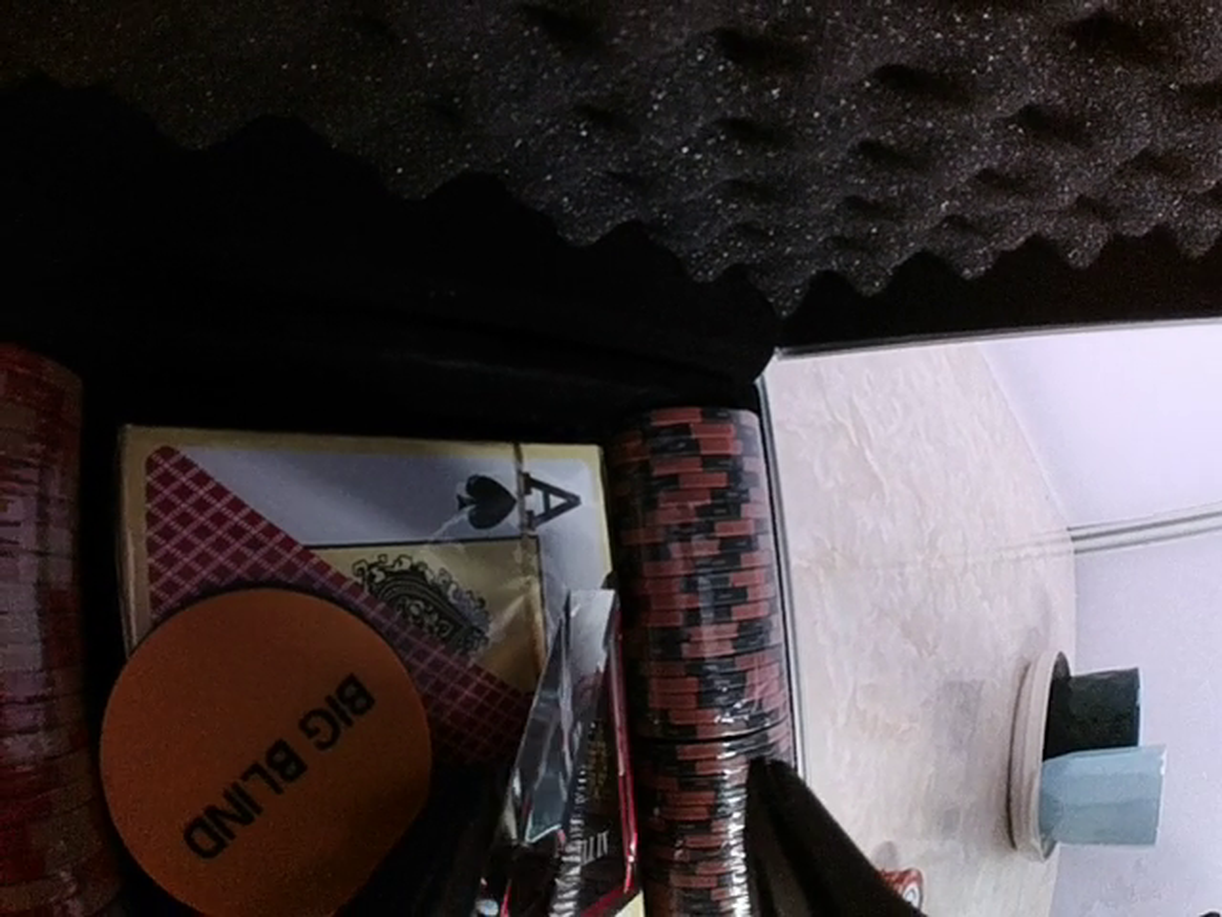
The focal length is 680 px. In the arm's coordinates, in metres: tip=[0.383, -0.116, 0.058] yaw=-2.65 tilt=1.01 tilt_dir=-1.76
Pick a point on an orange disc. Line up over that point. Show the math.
Orange disc: pixel (264, 726)
Spot straight below the gripper: (583, 786)
Offset right in the image ~ -0.049 m
Offset up in the image ~ 0.012 m
Image right, in the arm's axes = (cos(yaw), sin(yaw)) = (cos(-2.65), sin(-2.65)) = (-0.882, -0.472)
Image up, in the arm's axes = (-sin(yaw), cos(yaw)) = (0.472, -0.882)
Move = offset right * image right + offset up * image up = -0.049 * (-0.882, -0.472) + 0.012 * (0.472, -0.882) = (0.049, 0.013) m
Goal = tip + move = (0.383, -0.116) + (0.049, 0.013) = (0.432, -0.103) m
Distance to move = sqrt(0.049**2 + 0.013**2) = 0.051 m
Lined up before the move (within 0.02 m)? 0.051 >= 0.02, so no
